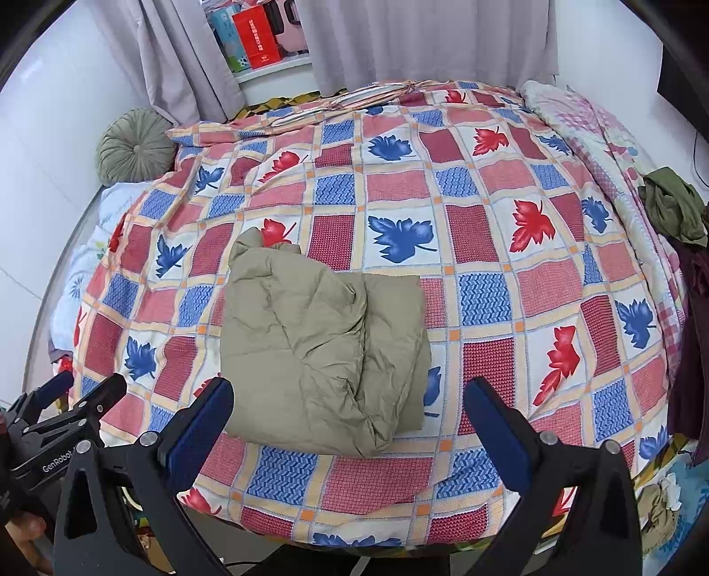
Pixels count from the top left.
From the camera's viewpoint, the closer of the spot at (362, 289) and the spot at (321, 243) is the spot at (362, 289).
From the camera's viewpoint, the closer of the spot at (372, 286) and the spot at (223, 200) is the spot at (372, 286).
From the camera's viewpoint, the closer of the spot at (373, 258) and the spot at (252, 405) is the spot at (252, 405).
